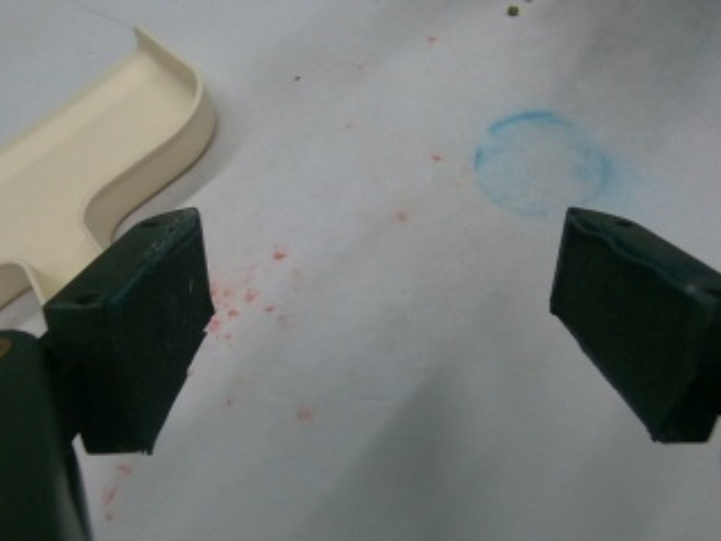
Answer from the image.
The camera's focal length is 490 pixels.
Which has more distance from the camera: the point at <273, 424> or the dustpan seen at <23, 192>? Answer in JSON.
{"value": "dustpan seen at <23, 192>"}

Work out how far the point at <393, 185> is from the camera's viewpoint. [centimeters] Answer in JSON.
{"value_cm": 18.2}

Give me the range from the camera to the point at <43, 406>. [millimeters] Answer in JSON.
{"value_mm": 60}

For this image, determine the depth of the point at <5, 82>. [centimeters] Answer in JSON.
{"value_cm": 27.8}

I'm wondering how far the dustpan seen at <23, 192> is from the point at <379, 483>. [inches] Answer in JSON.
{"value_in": 8.1}

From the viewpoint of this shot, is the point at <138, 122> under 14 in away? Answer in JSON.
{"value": true}

